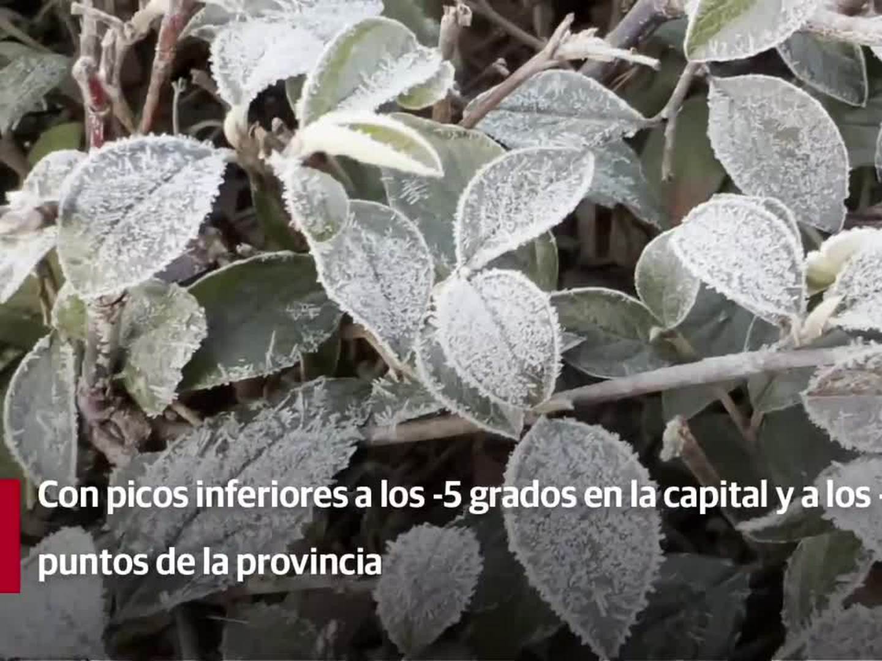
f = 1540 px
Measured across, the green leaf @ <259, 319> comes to two centimetres.
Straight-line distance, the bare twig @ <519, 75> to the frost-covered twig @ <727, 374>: six centimetres.
